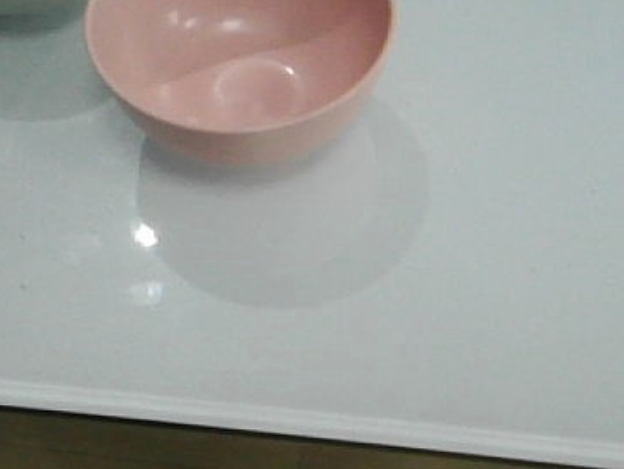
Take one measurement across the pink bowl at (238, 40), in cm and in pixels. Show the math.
Physical span ~ 12.8 cm
Edge pixels: (88, 46), (386, 46)
Span in the image = 386 - 88 = 298 px
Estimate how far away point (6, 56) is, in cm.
43.8
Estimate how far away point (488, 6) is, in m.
0.45
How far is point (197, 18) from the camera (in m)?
0.41
